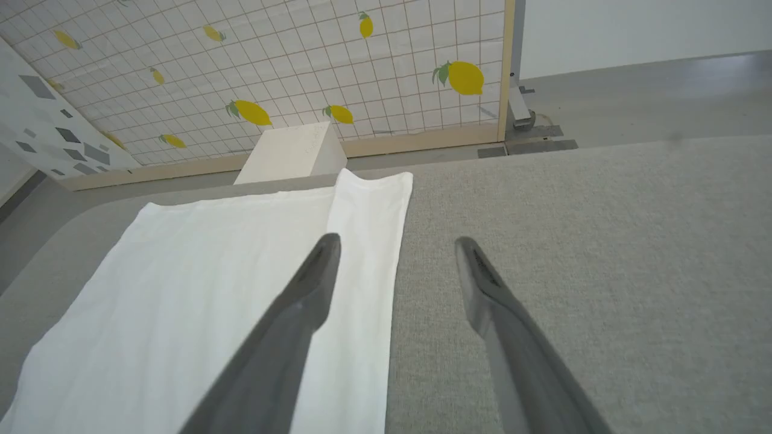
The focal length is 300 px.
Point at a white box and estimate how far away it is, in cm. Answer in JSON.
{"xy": [298, 151], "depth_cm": 77.8}
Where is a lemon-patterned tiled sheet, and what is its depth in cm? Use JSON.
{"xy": [186, 73], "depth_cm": 76.2}
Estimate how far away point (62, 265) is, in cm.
37.2
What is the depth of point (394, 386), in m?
0.184
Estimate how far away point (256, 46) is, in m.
0.690
